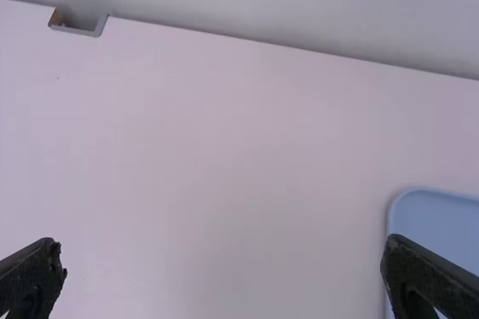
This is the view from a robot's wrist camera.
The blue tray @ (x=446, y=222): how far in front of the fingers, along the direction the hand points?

16.8 centimeters in the pointing direction.

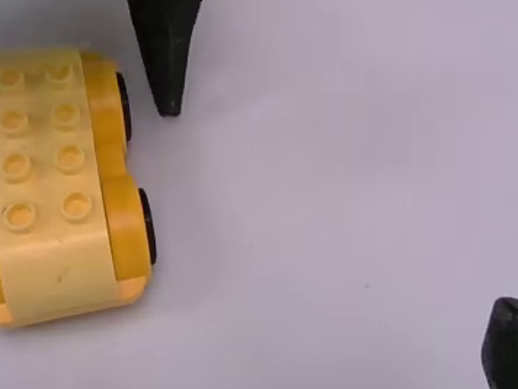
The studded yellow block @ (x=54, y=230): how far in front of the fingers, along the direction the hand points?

6.4 centimeters in the pointing direction.

